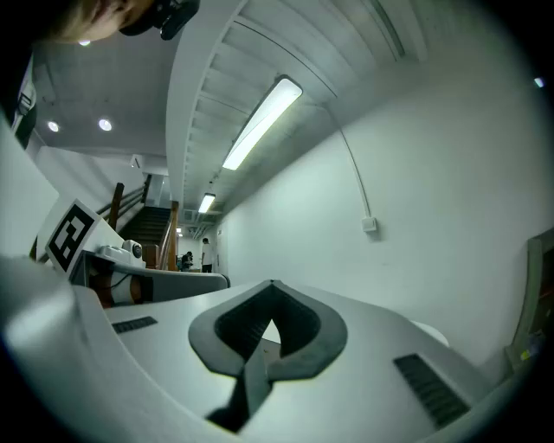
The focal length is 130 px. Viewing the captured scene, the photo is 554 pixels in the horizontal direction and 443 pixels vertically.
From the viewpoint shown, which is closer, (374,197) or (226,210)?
(374,197)

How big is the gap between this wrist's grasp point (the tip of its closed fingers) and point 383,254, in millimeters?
911

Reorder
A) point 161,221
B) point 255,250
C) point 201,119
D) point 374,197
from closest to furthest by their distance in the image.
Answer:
point 374,197 < point 201,119 < point 255,250 < point 161,221

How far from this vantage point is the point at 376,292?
26.11 inches

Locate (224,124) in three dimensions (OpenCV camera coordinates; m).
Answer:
(-0.594, -1.104, 1.285)

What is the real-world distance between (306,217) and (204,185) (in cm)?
234.9

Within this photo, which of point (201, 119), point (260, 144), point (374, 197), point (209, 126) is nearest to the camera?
point (374, 197)

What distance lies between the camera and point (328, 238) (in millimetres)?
1018

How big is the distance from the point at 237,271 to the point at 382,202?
2582mm

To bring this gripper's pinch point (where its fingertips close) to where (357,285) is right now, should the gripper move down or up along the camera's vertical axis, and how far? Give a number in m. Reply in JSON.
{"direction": "down", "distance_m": 0.421}

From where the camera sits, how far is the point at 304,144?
131.1 centimetres

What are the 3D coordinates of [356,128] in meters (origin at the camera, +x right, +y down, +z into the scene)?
(0.661, -0.734, 0.845)

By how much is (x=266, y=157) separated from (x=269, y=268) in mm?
1641

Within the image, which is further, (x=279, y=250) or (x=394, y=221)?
(x=279, y=250)

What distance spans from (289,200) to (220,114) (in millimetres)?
1244

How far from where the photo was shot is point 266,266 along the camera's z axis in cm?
169.9

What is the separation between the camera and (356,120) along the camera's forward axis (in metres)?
0.836

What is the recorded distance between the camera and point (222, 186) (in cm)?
267.4

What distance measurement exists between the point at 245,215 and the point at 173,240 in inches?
68.95

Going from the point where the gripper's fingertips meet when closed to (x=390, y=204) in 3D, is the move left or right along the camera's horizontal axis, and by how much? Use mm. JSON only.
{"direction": "right", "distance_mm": 733}

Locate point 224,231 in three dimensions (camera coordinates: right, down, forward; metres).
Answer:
(-1.348, 0.355, 3.340)

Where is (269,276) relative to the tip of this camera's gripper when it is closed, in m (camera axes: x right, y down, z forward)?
(-0.067, 0.706, 1.506)

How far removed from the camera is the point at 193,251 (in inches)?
192.69

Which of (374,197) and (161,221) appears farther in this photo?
(161,221)

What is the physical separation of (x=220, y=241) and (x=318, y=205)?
130.40 inches

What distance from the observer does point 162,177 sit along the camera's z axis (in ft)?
10.888

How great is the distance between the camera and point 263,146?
1.719 m
